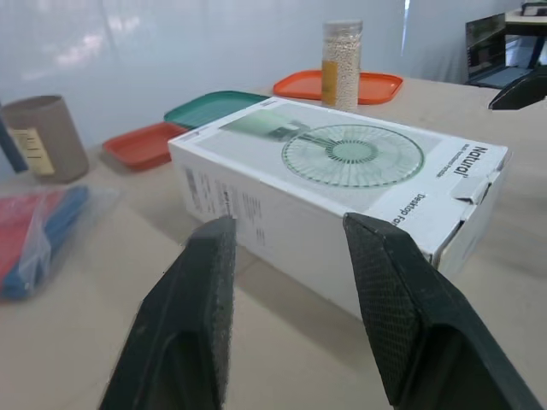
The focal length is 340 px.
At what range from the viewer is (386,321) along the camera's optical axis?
0.070 metres

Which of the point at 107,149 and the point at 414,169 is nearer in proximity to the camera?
the point at 414,169

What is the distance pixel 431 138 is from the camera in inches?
10.90

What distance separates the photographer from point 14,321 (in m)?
0.266

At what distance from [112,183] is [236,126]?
217 millimetres

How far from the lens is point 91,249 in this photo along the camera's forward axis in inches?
12.81

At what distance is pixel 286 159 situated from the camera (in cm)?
25.9

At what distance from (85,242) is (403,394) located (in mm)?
344

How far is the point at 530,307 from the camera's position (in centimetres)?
24.4

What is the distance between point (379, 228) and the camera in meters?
0.083

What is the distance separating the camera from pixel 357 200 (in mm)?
209

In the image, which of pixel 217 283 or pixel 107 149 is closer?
pixel 217 283

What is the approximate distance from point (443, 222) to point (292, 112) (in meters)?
0.205

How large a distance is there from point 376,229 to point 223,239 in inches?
1.45

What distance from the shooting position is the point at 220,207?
11.76 inches

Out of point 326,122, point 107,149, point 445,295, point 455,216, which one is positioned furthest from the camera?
point 107,149

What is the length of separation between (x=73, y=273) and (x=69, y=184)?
0.642ft

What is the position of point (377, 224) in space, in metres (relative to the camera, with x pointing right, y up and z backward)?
(0.027, -0.004, -0.088)

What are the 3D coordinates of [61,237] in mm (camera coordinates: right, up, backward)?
(-214, -30, -338)

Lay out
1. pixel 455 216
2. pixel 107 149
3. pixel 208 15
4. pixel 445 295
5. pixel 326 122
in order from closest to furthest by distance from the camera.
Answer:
pixel 445 295
pixel 455 216
pixel 326 122
pixel 107 149
pixel 208 15

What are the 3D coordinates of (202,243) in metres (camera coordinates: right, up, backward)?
(-0.016, -0.008, -0.075)

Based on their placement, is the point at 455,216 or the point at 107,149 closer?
the point at 455,216

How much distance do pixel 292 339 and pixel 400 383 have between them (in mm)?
184
